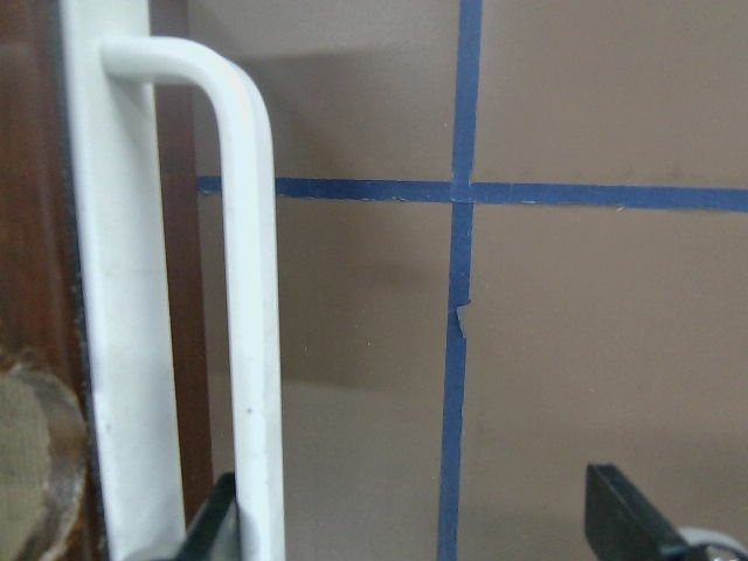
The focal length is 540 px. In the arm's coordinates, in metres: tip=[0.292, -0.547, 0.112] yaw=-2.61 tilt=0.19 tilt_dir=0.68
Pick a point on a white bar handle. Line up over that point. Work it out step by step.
White bar handle: at (251, 292)
Where the gripper would land: (444, 370)
Offset right in the image ≈ -0.036 m
Offset up in the image ≈ 0.059 m
Image right, in the arm's axes = (cos(yaw), sin(yaw)) = (cos(-2.61), sin(-2.61)) = (-0.862, -0.507)
Image up, in the arm's axes = (-sin(yaw), cos(yaw)) = (0.507, -0.862)
Move = offset right × image right + offset up × image up = -0.036 × (-0.862, -0.507) + 0.059 × (0.507, -0.862) = (0.061, -0.033) m
Target = tip + move = (0.292, -0.547) + (0.061, -0.033) = (0.353, -0.580) m
Length of the move = √(0.061² + (-0.033)²) = 0.069 m
Already lined up (within 0.02 m)? 0.069 ≥ 0.02, so no
